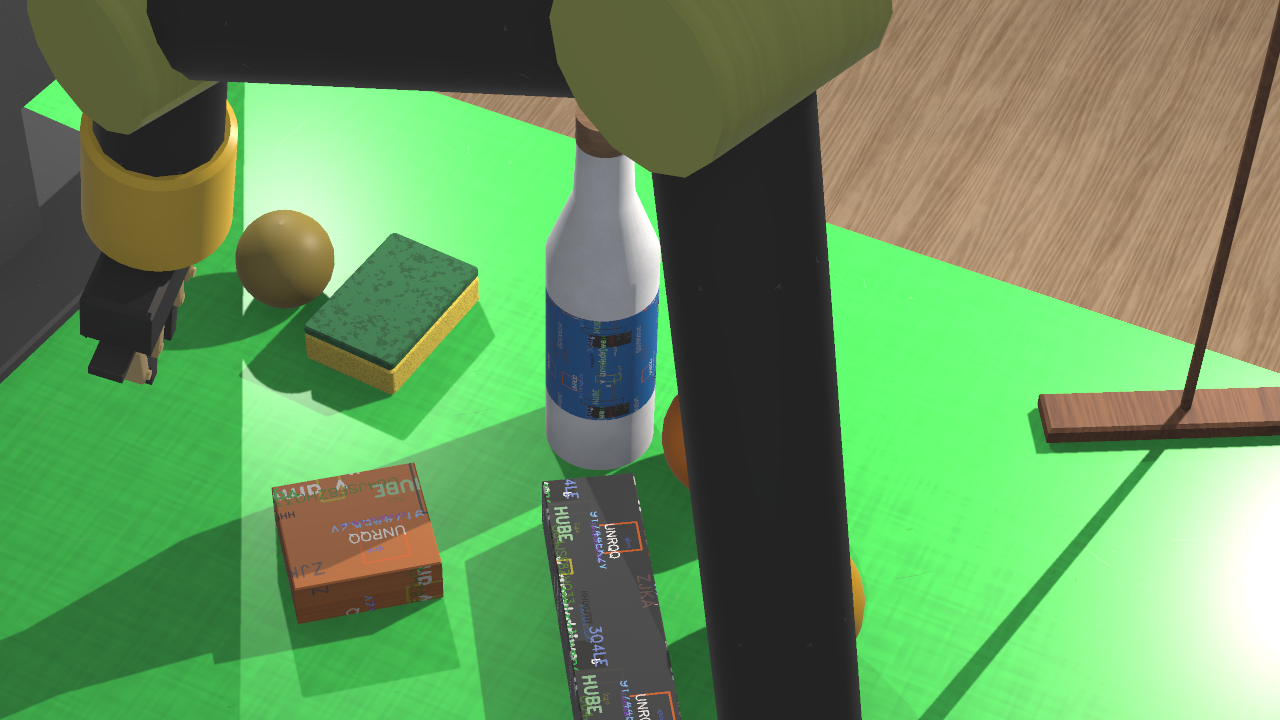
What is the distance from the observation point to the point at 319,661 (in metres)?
1.365

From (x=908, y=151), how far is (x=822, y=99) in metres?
0.126

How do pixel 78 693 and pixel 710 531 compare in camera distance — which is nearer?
pixel 710 531

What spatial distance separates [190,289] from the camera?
1553mm

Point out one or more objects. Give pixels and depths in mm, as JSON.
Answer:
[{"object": "ball", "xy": [284, 259], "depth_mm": 1503}, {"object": "bottle", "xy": [601, 312], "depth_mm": 1375}]

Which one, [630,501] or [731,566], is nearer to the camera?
[731,566]

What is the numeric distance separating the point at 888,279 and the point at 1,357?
0.513 meters

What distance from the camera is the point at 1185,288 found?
2816 mm

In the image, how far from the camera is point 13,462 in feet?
4.774

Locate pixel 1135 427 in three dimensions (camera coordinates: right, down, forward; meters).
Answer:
(0.275, 0.037, 1.478)

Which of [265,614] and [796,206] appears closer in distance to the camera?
[796,206]

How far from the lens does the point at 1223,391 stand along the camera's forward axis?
1.498m

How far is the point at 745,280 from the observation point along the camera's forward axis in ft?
2.631

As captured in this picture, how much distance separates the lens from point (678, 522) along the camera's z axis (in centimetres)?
143.6

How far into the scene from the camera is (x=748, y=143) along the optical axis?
77.2cm

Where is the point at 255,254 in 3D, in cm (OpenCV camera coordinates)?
(-21.8, -6.0, 150.7)

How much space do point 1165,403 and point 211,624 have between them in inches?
21.25

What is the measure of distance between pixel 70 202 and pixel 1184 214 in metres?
1.609
